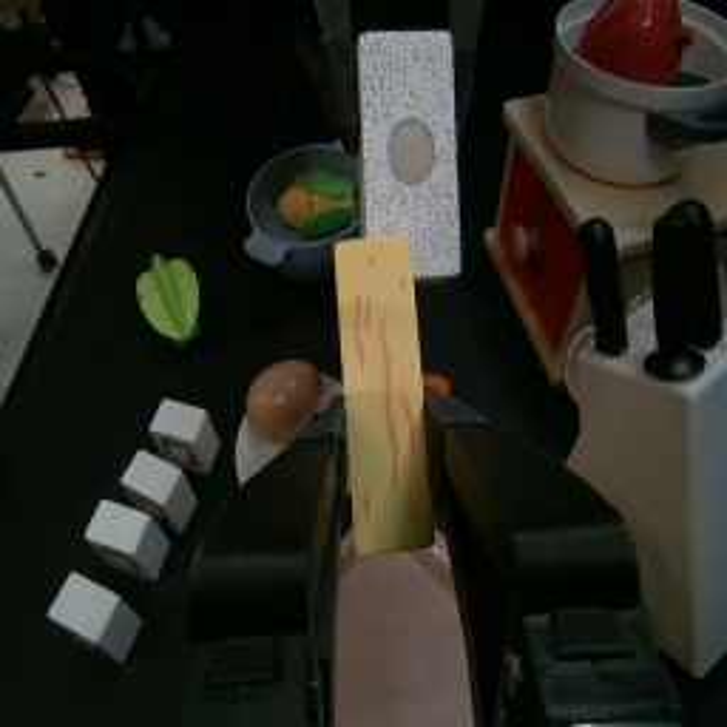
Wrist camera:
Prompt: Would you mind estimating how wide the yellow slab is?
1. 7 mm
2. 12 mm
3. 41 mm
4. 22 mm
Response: 4.

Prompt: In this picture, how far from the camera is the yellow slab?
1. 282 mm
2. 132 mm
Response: 2.

